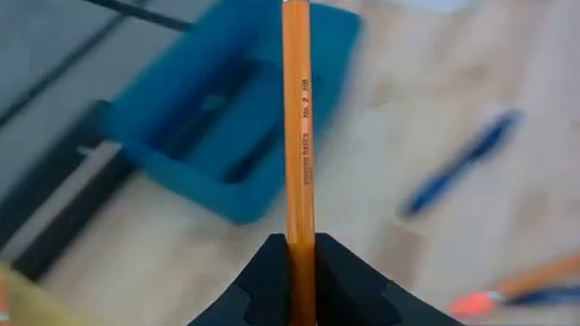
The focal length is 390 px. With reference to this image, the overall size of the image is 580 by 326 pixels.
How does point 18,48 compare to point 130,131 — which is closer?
point 130,131

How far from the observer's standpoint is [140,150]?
0.813 feet

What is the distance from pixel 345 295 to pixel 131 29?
76.22 inches

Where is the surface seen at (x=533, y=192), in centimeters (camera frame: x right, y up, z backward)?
(17.4, -2.1, -28.9)

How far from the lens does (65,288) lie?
25.1 cm

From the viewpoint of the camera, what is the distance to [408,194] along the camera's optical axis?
290 mm

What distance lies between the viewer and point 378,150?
1.034 feet

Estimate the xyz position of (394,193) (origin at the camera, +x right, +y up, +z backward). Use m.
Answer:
(0.076, -0.023, -0.291)

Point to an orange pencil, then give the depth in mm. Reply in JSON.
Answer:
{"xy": [294, 108], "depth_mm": 96}

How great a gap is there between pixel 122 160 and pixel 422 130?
0.245 metres

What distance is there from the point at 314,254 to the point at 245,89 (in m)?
0.288

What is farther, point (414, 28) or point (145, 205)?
point (414, 28)

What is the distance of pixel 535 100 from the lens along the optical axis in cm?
34.2

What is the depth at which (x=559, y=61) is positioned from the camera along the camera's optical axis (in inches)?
14.50

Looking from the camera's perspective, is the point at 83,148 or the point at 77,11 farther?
the point at 77,11

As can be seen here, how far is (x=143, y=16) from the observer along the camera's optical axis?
1.802 meters

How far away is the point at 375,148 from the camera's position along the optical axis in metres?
0.317

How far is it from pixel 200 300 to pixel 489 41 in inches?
13.82
